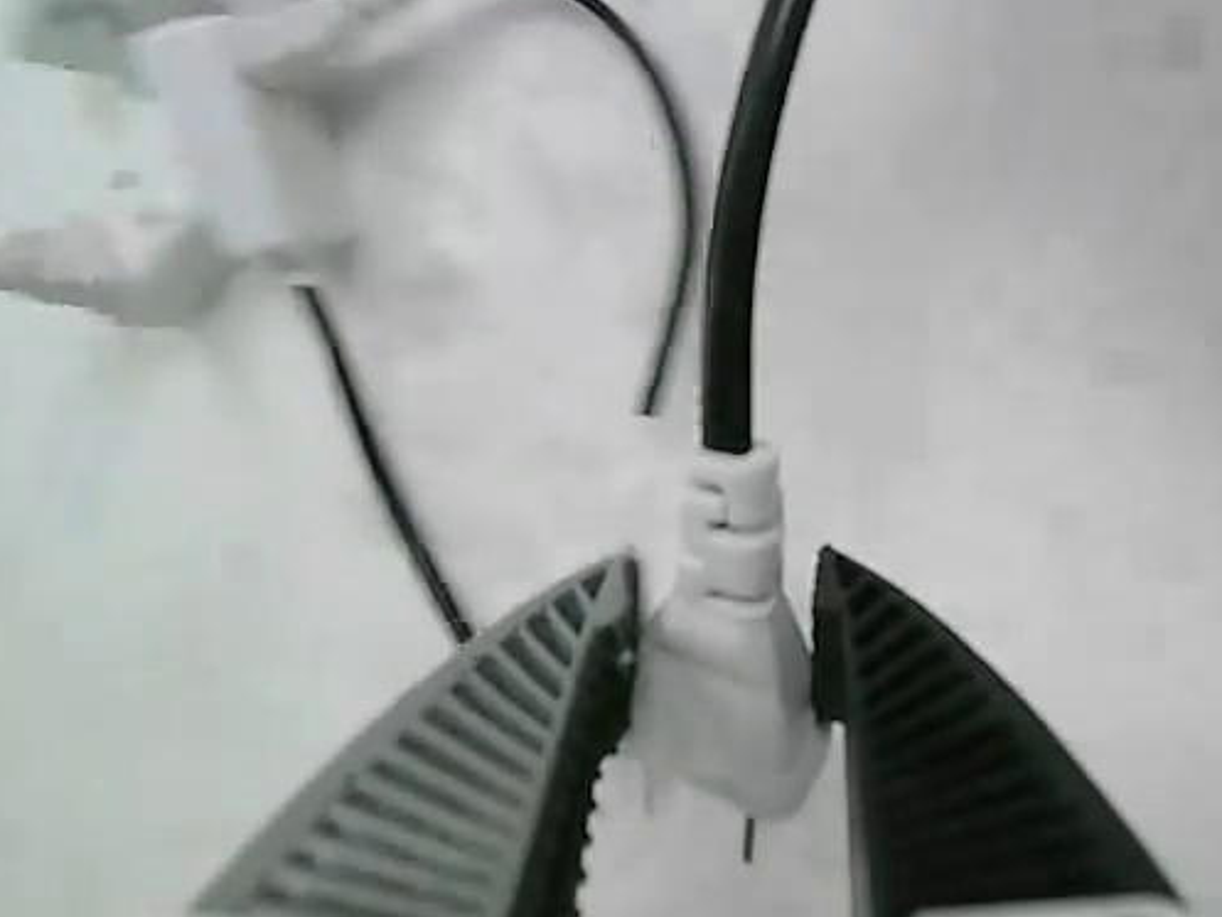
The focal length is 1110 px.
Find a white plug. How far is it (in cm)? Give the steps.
Location: (138, 269)
Edges: (90, 217), (90, 310)
Size in the image = 310 - 217 = 93 px
Physical size: about 2.0 cm
Depth = focal length * physical size / size in the image = 1110 * 2.0 / 93 = 23.9 cm
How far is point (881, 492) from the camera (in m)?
0.20
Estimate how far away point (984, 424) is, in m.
0.20
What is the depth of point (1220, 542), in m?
0.19
